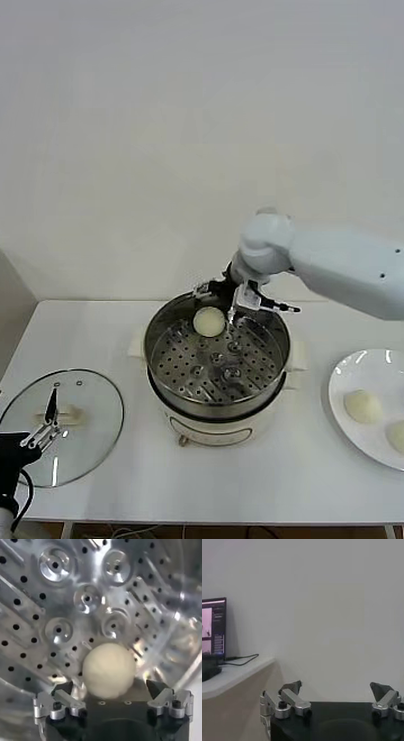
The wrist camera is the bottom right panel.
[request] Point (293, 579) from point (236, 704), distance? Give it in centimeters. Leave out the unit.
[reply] 59.4
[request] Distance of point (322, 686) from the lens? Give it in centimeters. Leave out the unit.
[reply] 72.2
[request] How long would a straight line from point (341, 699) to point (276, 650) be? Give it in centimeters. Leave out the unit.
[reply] 32.8
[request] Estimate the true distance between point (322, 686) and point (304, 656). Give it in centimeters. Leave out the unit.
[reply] 14.0
